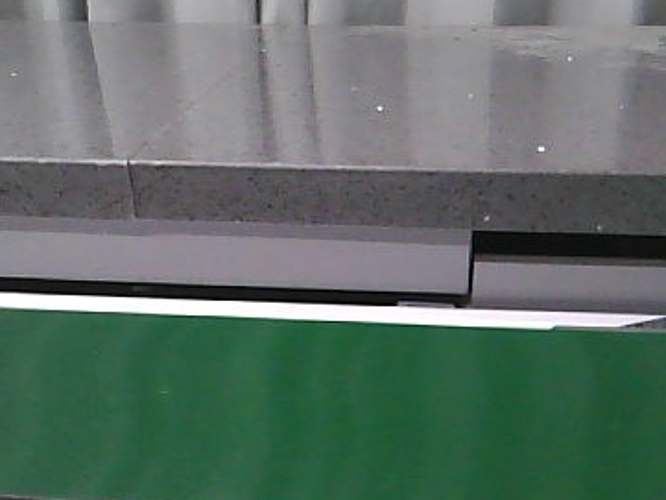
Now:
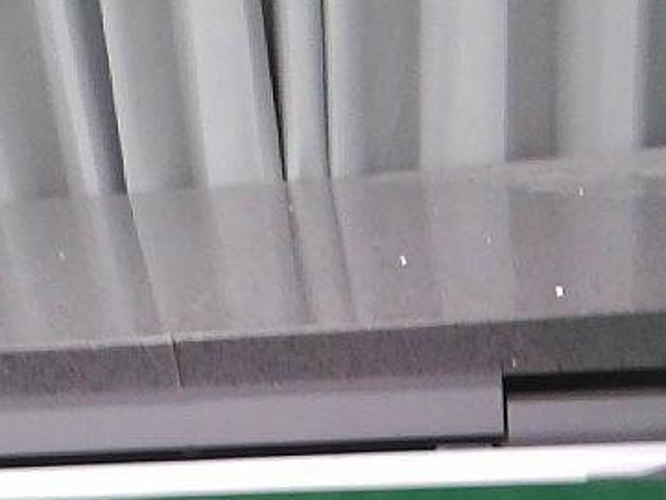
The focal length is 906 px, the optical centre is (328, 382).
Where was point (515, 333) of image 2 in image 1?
[490, 185]
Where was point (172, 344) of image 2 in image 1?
[127, 167]
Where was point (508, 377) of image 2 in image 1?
[478, 232]
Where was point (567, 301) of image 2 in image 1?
[547, 159]
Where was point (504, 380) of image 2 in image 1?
[474, 237]
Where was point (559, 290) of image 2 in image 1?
[541, 148]
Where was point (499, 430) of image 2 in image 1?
[462, 291]
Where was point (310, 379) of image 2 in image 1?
[272, 218]
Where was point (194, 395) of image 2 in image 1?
[148, 227]
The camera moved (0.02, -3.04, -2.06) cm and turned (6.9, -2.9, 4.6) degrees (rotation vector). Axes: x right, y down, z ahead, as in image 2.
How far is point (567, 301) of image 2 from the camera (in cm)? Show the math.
Same point in image 1: (547, 159)
Lens distortion: small
With the camera's turn undone = (547, 159) rotated by (-6.9, 2.9, -4.6) degrees = (576, 251)
Parallax in y = 251 - 301 = -50 px
Pixels from centre = 251 - 382 = -131 px
Depth = (focal length · move down - pixels from centre · move ahead) / parallax = (906 · (-3.04) - (-131) · (-2.06)) / (-50) = (-2754.24 - 269.86) / (-50) = -3024.1 / (-50) = 60.5 cm
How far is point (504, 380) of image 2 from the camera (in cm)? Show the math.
Same point in image 1: (474, 237)
Lens distortion: small
With the camera's turn undone = (474, 237) rotated by (-6.9, 2.9, -4.6) degrees = (512, 333)
Parallax in y = 333 - 380 = -47 px
Pixels from centre = 333 - 382 = -49 px
Depth = (focal length · move down - pixels from centre · move ahead) / parallax = (906 · (-3.04) - (-49) · (-2.06)) / (-47) = (-2754.24 - 100.94) / (-47) = -2855.18 / (-47) = 60.7 cm
